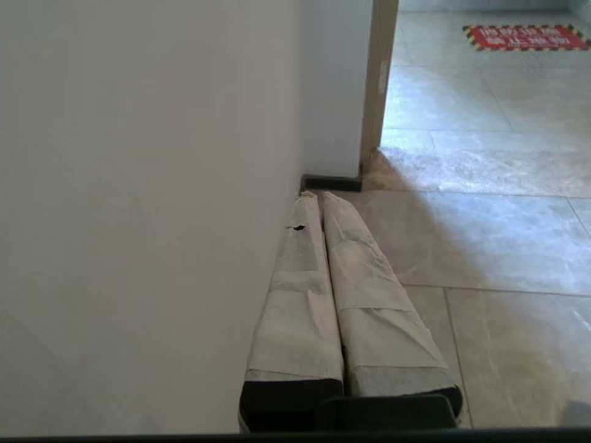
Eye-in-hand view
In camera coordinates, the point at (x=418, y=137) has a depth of 1.5 metres.
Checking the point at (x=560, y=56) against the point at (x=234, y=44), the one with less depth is the point at (x=234, y=44).
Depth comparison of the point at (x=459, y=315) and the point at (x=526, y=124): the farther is the point at (x=526, y=124).
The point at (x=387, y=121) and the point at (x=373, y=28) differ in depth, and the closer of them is the point at (x=373, y=28).
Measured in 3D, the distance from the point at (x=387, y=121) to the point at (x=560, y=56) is 1.1 metres.
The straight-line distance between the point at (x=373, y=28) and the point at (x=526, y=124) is 0.9 metres.
